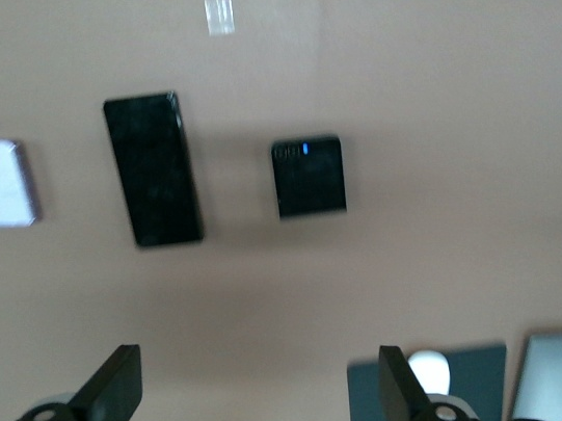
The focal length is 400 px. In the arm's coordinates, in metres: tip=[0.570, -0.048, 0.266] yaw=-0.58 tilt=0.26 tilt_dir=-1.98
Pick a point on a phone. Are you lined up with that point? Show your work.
Phone: at (144, 125)
Going straight down, the gripper lands at: (263, 174)
Gap right in the image ≈ -0.113 m
Gap up in the image ≈ 0.056 m
Image right, in the arm's axes = (cos(yaw), sin(yaw)) = (cos(-0.58), sin(-0.58)) = (0.836, -0.548)
Image up, in the arm's axes = (-sin(yaw), cos(yaw)) = (0.548, 0.836)
Move = gap right × image right + gap up × image up = -0.113 × (0.836, -0.548) + 0.056 × (0.548, 0.836) = (-0.064, 0.109) m
Goal = tip + move = (0.570, -0.048) + (-0.064, 0.109) = (0.506, 0.061) m
Distance to move = √((-0.064)² + 0.109²) = 0.126 m
Lined up (within 0.02 m)? 0.126 ≥ 0.02, so no
